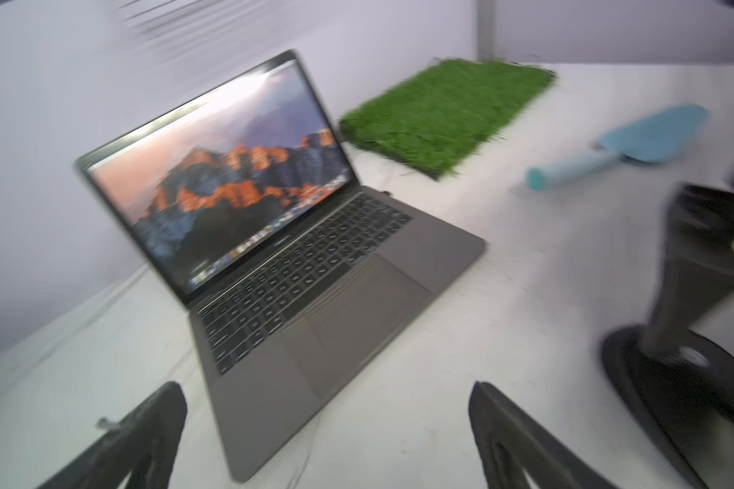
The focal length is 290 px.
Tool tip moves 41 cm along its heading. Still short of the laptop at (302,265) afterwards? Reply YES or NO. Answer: NO
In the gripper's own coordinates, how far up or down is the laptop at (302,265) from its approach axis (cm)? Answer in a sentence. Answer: The up/down move of the end effector in its own frame that lines it up with the laptop at (302,265) is 10.8 cm down.
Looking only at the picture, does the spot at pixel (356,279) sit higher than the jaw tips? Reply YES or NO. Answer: YES.
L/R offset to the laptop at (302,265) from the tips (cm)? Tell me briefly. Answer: For the laptop at (302,265): 3.8 cm to the left.
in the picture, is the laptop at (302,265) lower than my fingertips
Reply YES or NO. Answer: NO.
